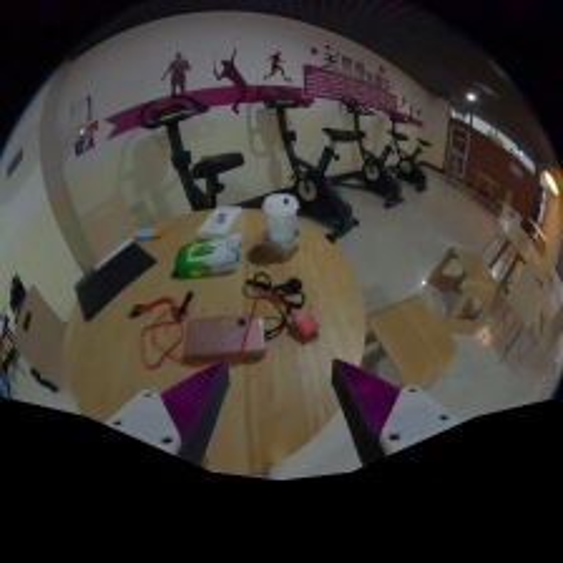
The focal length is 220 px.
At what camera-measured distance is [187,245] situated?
0.618 meters

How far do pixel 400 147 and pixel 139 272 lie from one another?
5.342m

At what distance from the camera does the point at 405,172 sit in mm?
3245

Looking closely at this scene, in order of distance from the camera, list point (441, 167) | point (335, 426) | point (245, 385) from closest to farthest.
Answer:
point (245, 385) < point (335, 426) < point (441, 167)

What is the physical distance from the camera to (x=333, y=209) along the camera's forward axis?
6.815 ft

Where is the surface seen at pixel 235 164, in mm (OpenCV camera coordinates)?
(-246, -611, 1025)

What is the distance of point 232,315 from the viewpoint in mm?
477

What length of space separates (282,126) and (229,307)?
2.008 m

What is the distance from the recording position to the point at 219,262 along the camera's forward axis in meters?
0.551

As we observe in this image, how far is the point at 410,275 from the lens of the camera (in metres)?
1.701

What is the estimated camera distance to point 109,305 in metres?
0.487

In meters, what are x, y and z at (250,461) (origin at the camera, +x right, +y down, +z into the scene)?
(-0.051, 0.292, 0.260)

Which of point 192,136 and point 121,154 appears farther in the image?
point 192,136

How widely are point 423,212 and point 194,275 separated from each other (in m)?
3.223

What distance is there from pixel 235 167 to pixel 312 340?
38.92 inches

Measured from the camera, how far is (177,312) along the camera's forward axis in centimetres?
46.9

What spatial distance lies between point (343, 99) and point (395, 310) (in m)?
2.979

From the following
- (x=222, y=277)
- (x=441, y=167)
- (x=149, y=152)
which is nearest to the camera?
(x=222, y=277)

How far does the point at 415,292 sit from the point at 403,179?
10.182ft

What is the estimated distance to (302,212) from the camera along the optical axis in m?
2.279

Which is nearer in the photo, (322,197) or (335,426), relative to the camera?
(335,426)

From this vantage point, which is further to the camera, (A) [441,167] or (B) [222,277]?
(A) [441,167]

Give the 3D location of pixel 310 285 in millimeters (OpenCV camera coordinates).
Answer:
(70, 11, 538)
